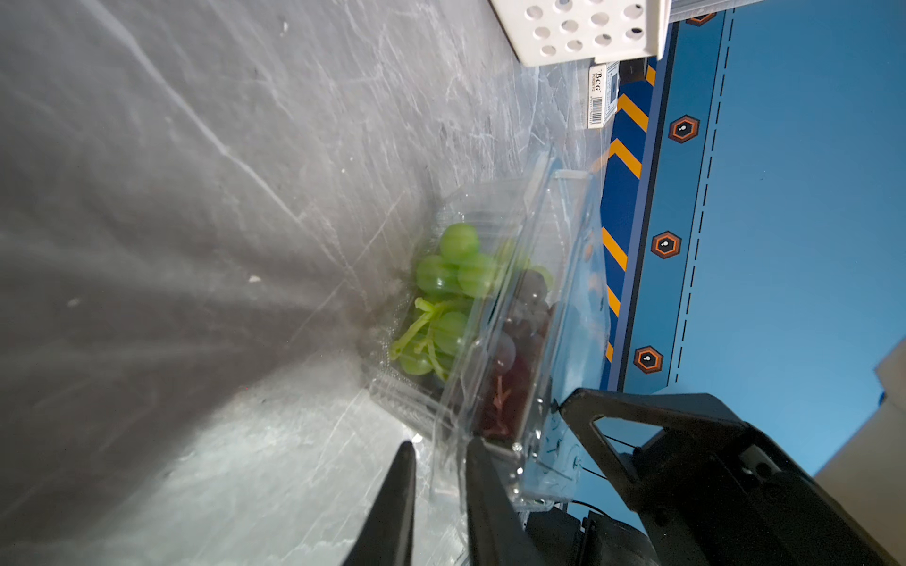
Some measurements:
<question>What's the along-axis gap between the gripper tips and the white perforated plastic basket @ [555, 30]? Tell me briefly.</question>
<answer>Still 15.9 centimetres.</answer>
<question>Give the lateral move that would center the gripper on the white perforated plastic basket. Tell me briefly.</question>
<answer>Roughly 6.4 centimetres right for the white perforated plastic basket.</answer>
<question>I'd like to know the vertical offset, gripper frame, from my fingers' line to the white perforated plastic basket. Answer in a sentence.</question>
<answer>Moving 12.5 centimetres up aligns it.</answer>
